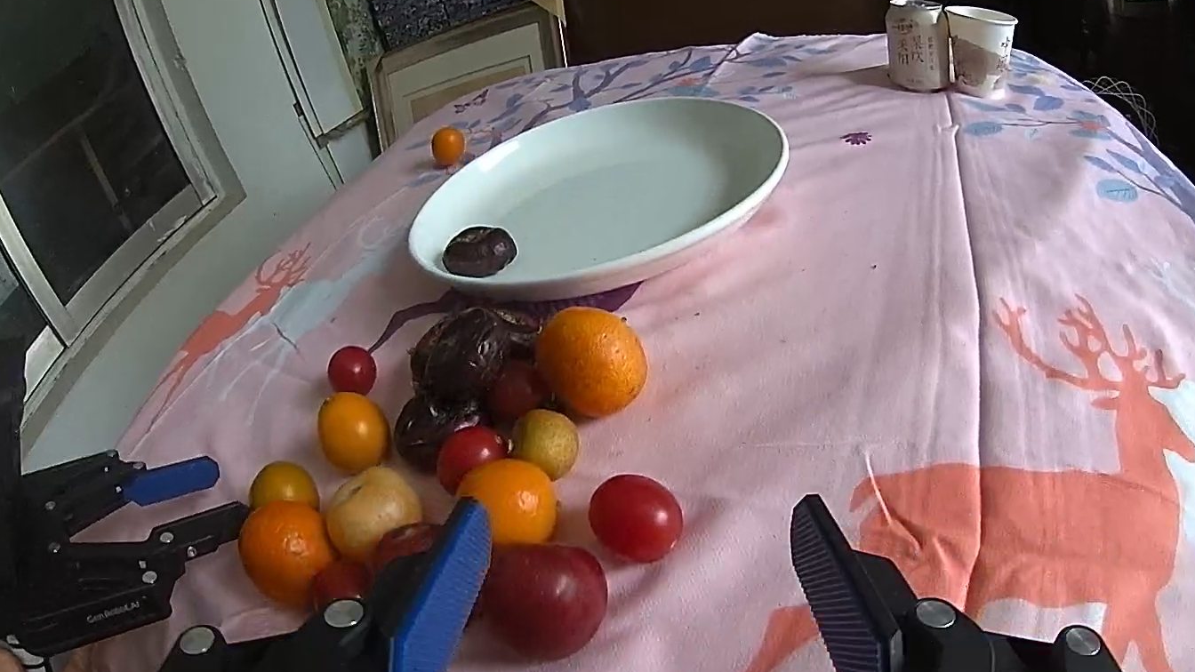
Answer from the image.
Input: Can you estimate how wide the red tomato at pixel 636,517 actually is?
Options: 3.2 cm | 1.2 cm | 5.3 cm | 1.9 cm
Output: 3.2 cm
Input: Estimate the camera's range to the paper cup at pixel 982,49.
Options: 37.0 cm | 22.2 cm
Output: 37.0 cm
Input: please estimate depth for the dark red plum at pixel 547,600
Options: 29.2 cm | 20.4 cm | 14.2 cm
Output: 14.2 cm
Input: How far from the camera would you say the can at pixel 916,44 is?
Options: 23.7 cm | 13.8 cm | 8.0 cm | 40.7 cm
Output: 40.7 cm
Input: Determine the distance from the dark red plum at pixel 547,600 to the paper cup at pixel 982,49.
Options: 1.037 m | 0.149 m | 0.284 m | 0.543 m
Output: 0.543 m
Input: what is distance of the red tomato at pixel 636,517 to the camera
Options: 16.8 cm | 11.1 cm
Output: 16.8 cm
